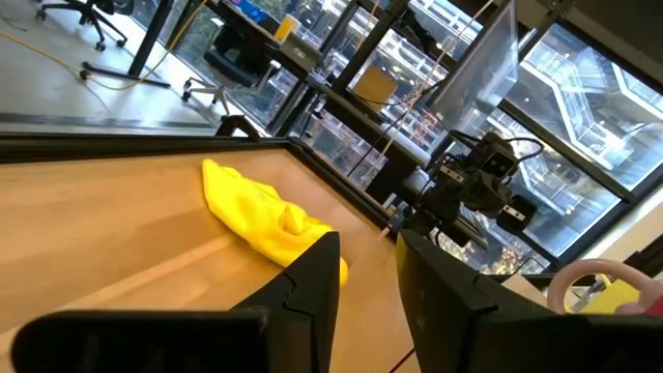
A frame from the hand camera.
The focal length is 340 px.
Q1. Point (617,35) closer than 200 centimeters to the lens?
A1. Nope

